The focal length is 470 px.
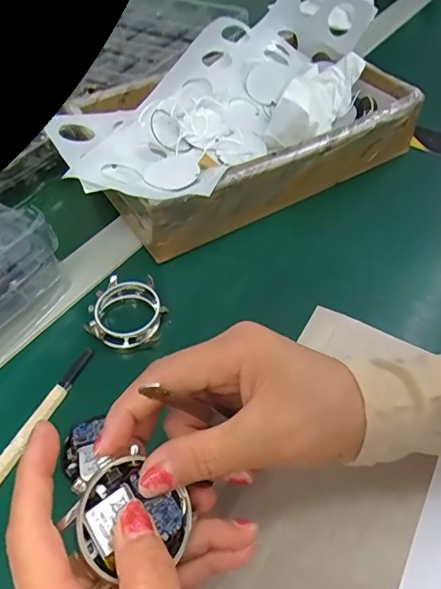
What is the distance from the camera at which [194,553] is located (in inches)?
7.46

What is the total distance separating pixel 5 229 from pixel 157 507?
0.238 m

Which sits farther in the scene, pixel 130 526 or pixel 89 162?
pixel 89 162

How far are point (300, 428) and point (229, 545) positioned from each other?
0.059 metres

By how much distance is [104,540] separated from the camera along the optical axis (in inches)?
6.75

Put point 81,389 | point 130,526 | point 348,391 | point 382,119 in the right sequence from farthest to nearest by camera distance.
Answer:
point 382,119
point 81,389
point 348,391
point 130,526

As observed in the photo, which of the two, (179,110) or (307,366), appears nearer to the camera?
(307,366)

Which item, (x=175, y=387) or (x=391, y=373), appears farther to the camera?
(x=391, y=373)

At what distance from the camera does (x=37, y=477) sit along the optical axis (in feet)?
0.556

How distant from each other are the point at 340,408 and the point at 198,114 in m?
0.294

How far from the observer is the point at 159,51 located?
0.597 m

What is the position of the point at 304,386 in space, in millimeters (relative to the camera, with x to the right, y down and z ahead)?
(34, 37, 188)

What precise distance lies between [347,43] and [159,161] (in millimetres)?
240

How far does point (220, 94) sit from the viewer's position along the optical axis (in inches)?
16.38

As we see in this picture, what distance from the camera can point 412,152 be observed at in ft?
1.500

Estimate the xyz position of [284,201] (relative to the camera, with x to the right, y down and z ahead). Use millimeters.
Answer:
(55, -79, 398)

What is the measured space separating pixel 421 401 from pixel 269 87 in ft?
1.113

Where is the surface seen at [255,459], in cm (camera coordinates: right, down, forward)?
(1.4, 6.3, 17.8)

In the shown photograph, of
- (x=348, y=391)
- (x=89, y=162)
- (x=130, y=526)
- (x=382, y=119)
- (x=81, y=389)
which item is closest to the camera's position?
(x=130, y=526)

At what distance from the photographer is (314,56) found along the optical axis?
0.494 metres

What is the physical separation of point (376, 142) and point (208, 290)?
0.651ft

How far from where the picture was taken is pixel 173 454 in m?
0.182

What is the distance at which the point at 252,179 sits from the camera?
345 millimetres
